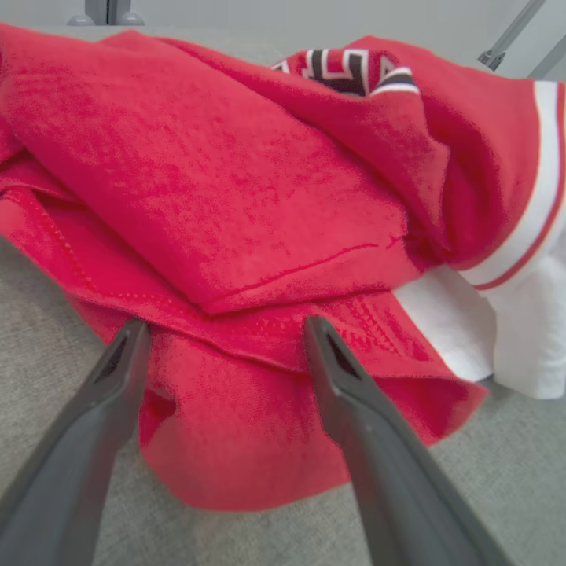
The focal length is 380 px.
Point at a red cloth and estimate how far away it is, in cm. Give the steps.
Pixel: (226, 197)
Edge pixels: (218, 509), (235, 59)
Span in pixels = sqrt((235 - 218)^2 + (509 - 59)^2) = 450 px
Physical span ≈ 14.6 cm
Distance = focal length * physical span / span in pixels = 380 * 14.6 / 450 = 12.3 cm
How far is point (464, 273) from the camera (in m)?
0.154
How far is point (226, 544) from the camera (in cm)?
12.3
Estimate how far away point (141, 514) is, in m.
0.118
